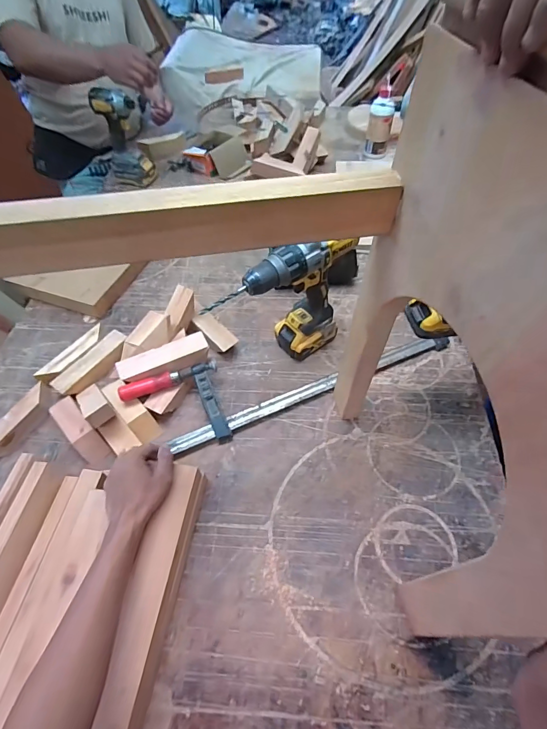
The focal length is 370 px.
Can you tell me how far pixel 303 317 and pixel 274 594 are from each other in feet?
1.504

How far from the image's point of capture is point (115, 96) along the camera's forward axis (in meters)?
0.945

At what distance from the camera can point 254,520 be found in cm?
57.8

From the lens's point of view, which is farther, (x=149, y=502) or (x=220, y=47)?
(x=220, y=47)

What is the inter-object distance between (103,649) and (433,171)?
1.822 feet

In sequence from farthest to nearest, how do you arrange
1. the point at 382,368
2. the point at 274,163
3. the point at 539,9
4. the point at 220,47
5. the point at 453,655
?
1. the point at 220,47
2. the point at 274,163
3. the point at 382,368
4. the point at 453,655
5. the point at 539,9

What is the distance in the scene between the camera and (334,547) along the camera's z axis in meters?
0.551

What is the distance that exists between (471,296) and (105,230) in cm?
31.4

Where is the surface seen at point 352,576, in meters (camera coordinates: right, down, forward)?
(0.113, 0.303, 0.531)

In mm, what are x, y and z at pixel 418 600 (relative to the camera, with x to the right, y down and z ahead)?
(177, 288, 453)

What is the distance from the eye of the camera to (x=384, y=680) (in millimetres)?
464

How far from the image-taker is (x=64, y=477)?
0.576 m

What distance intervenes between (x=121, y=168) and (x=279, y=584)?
45.24 inches

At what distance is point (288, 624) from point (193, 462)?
27.4 centimetres

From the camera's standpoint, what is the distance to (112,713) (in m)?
0.403

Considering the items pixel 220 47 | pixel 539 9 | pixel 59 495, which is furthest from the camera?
pixel 220 47

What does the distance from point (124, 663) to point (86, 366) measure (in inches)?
18.96

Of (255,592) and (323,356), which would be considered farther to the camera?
(323,356)

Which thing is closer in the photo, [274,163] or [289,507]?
[289,507]

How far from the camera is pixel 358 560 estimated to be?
0.542m

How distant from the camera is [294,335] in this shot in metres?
0.719

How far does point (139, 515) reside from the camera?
0.487m

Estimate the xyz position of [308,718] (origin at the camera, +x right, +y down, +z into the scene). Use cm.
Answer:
(4.2, 42.4, 44.5)
